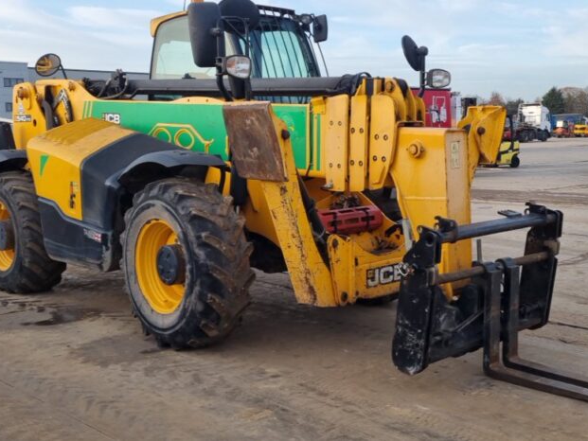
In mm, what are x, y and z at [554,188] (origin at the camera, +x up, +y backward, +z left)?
(788, -18375, -6465)

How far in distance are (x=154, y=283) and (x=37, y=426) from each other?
159 cm

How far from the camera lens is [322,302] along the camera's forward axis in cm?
476

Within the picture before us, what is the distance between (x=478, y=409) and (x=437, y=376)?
0.57 m

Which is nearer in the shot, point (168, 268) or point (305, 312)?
point (168, 268)

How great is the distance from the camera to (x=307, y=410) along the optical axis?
4.12m

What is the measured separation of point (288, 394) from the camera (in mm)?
4376

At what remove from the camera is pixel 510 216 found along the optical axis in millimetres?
4636

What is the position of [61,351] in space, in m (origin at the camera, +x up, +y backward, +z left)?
(-0.91, -5.29, 1.62)

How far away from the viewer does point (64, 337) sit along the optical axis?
223 inches

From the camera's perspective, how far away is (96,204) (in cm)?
581

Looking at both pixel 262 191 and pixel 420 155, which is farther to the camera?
pixel 262 191

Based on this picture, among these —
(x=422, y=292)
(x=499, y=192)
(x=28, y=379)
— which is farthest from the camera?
(x=499, y=192)

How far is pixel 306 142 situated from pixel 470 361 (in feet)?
5.98

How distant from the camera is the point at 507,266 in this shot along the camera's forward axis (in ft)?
14.2

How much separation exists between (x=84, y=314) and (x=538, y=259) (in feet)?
12.3

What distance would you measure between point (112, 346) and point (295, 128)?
2030mm

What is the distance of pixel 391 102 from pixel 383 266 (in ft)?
3.64

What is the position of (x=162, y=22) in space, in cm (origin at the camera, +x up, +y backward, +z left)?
(188, -715, 124)

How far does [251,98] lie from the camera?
532 cm

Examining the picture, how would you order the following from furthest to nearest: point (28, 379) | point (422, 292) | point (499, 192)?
point (499, 192), point (28, 379), point (422, 292)

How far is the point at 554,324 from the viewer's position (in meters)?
5.92

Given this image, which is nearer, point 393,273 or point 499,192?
point 393,273
